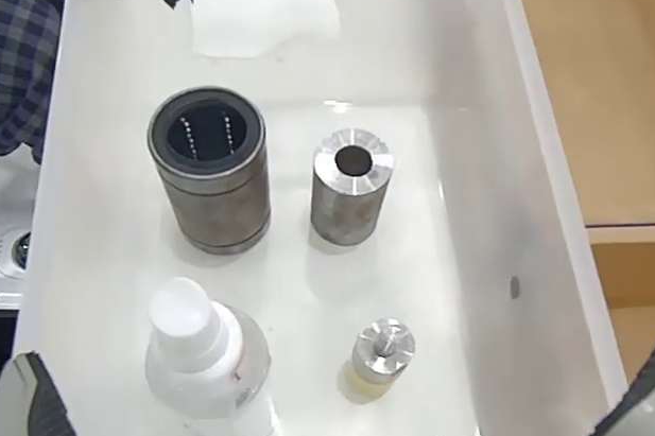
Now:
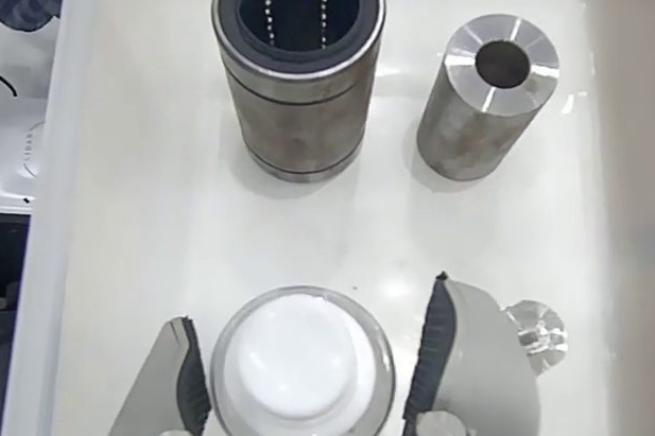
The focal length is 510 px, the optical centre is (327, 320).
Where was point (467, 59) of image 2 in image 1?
[329, 159]
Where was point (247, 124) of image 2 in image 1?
[180, 214]
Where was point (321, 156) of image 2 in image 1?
[234, 232]
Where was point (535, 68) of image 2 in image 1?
[376, 161]
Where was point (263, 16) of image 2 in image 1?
[186, 139]
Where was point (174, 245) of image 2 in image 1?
[126, 307]
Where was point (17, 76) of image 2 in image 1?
out of view
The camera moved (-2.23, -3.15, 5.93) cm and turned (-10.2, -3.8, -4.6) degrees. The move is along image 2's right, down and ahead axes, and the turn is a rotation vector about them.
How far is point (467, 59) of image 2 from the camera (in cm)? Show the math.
Match in image 1: (329, 159)
Lens distortion: small
With the camera's turn undone = (329, 159) rotated by (10.2, 3.8, 4.6) degrees = (382, 53)
Parallax in x = 382 - 467 = -85 px
Pixels from centre = 382 - 327 = 55 px
Depth = (focal length * move right - pixels from centre * move ahead) / parallax = (510 * (-2.23) - 55 * 5.93) / (-85) = (-1137.3 - 326.15) / (-85) = -1463.45 / (-85) = 17.2 cm
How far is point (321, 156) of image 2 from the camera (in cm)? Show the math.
Match in image 1: (234, 232)
Lens distortion: small
With the camera's turn undone = (234, 232) rotated by (10.2, 3.8, 4.6) degrees = (276, 130)
Parallax in x = 276 - 321 = -45 px
Pixels from centre = 276 - 327 = -51 px
Depth = (focal length * move right - pixels from centre * move ahead) / parallax = (510 * (-2.23) - (-51) * 5.93) / (-45) = (-1137.3 - (-302.43)) / (-45) = -834.87 / (-45) = 18.6 cm
